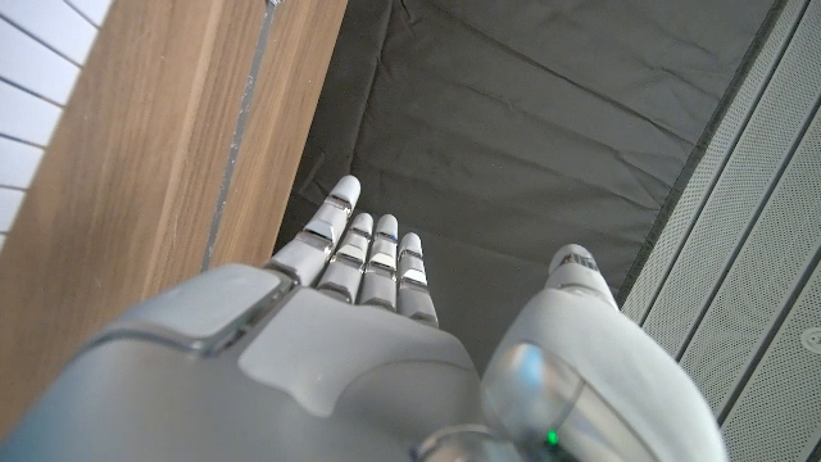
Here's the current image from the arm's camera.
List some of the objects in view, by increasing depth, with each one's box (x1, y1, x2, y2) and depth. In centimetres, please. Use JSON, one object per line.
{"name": "brown wooden panel", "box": [0, 0, 266, 435], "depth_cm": 19.4}
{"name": "brown wooden panel", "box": [212, 0, 346, 267], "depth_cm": 38.5}
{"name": "dark grey fabric sheet", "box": [280, 0, 772, 370], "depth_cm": 61.8}
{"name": "grey perforated metal panel", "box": [623, 0, 806, 322], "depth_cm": 133.3}

